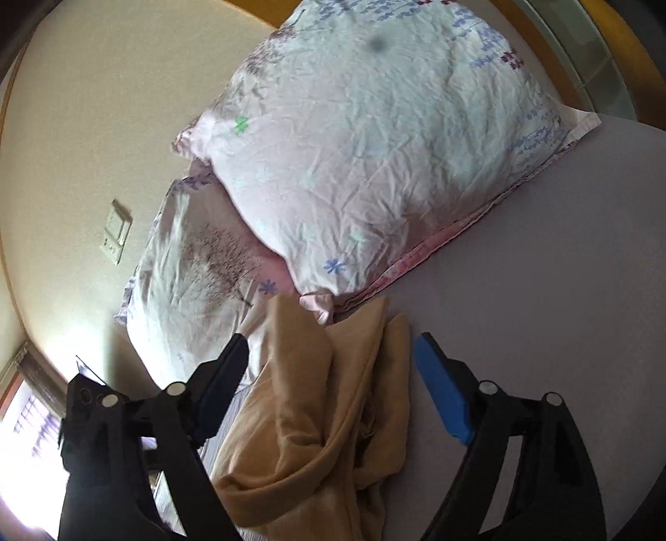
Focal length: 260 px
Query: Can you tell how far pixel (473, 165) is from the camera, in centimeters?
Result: 21.4 centimeters or so.
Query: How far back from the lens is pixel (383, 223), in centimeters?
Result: About 26.3 centimeters.
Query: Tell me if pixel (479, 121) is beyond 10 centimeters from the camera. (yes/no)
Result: yes
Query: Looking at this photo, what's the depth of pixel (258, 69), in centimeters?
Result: Close to 22.1 centimeters.
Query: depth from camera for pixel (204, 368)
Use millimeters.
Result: Estimated at 82 millimeters.
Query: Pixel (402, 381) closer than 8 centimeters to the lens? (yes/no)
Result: no
